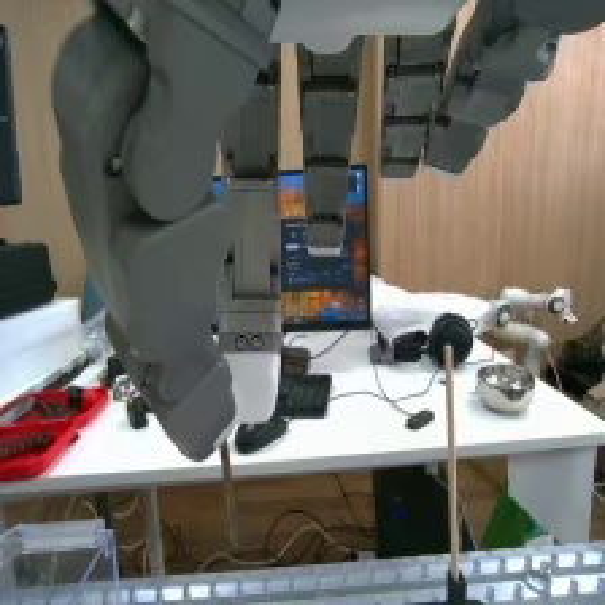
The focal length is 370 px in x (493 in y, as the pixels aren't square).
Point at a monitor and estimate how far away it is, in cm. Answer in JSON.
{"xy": [317, 293], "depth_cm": 97.5}
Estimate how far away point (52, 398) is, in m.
0.844
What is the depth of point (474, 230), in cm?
247.7
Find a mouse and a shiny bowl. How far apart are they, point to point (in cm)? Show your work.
Mouse: at (249, 438), depth ≈ 65.6 cm
Shiny bowl: at (501, 387), depth ≈ 73.3 cm
Difference in the image plane ≈ 49.1 cm
Depth difference = 73.3 − 65.6 = 7.7 cm
Distance = √(difference in the image plane² + depth difference²) = √(49.1² + 7.7²) = 49.7 cm
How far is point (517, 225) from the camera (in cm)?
256.4
